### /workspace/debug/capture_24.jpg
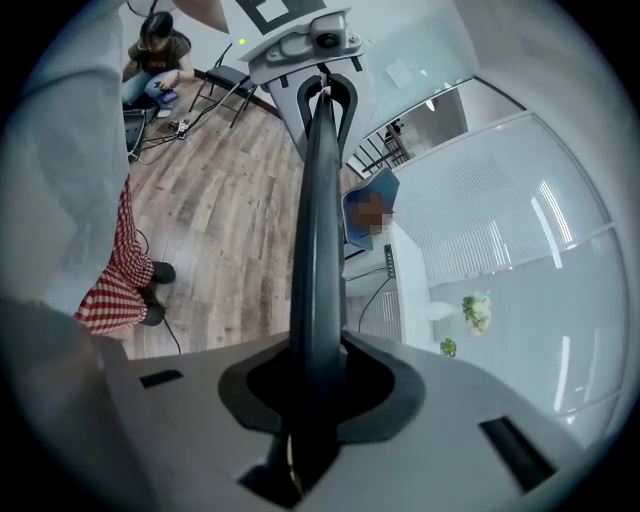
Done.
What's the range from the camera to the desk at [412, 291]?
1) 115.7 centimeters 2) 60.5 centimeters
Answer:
2
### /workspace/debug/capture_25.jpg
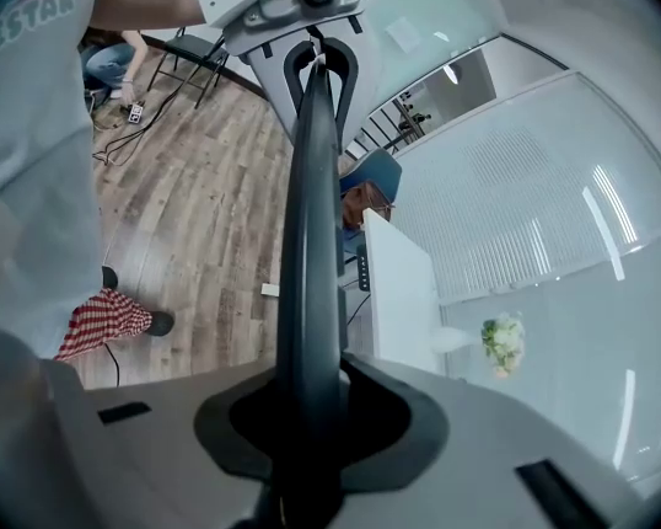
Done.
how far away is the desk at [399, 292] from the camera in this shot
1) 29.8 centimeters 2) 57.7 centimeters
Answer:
2
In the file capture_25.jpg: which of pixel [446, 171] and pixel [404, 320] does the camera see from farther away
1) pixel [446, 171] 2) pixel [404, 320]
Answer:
1
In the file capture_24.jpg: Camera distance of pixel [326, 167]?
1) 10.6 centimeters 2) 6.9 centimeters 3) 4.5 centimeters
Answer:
1
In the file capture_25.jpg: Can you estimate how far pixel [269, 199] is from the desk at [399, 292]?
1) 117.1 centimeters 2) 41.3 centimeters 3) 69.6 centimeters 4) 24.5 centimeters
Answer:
1
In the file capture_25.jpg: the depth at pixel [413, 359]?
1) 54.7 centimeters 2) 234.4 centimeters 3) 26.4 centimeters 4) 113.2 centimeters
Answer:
1
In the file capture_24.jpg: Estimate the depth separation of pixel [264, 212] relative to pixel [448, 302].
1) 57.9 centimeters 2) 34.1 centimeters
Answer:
2
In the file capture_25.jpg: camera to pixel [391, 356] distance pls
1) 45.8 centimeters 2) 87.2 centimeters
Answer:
1
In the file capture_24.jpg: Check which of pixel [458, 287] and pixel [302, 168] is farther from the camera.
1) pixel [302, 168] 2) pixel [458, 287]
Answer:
1
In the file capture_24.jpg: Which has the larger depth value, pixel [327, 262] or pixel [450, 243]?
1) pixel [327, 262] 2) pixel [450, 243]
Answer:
2
